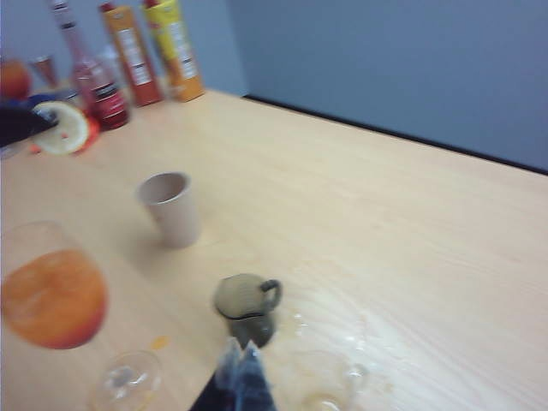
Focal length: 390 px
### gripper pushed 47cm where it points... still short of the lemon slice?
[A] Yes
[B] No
B

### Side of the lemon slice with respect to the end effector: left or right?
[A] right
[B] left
B

